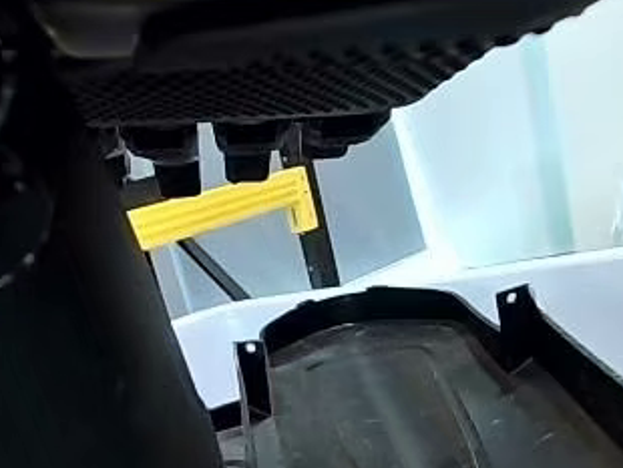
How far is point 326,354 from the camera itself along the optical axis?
1.223 ft

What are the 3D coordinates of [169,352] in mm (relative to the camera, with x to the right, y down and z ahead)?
(-16, 14, 68)

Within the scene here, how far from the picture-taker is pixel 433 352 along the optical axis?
347 millimetres

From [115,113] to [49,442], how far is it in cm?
4.2

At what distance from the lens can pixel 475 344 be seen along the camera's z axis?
34.6 cm

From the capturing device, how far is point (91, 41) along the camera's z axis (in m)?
0.058

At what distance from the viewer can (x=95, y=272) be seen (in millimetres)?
58

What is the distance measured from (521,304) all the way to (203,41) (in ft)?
0.915

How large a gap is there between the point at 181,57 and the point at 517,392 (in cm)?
26.7

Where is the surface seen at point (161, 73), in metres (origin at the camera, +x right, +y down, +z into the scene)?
(-0.016, -0.017, 0.067)

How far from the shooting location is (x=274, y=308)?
478 mm

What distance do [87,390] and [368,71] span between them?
4.5 cm

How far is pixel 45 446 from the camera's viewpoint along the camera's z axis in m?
0.054

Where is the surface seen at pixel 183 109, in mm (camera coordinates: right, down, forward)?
(-16, -16, 80)

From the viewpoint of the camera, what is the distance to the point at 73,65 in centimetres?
6.2

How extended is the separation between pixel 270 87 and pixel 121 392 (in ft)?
0.127

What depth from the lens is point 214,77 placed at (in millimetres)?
70
